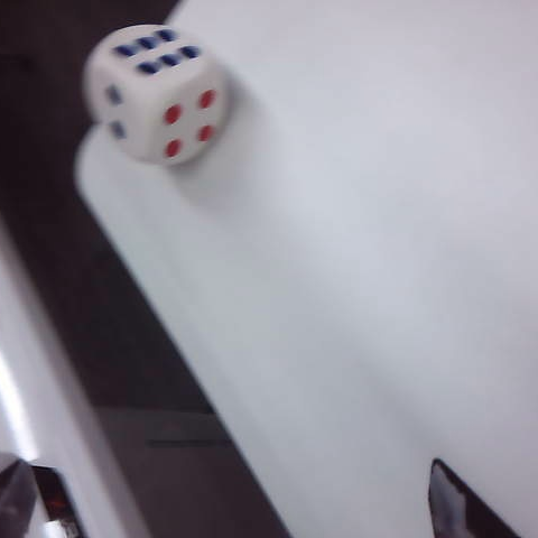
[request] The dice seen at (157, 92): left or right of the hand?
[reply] Left.
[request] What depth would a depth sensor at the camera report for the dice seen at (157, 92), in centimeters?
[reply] 36.8 cm.
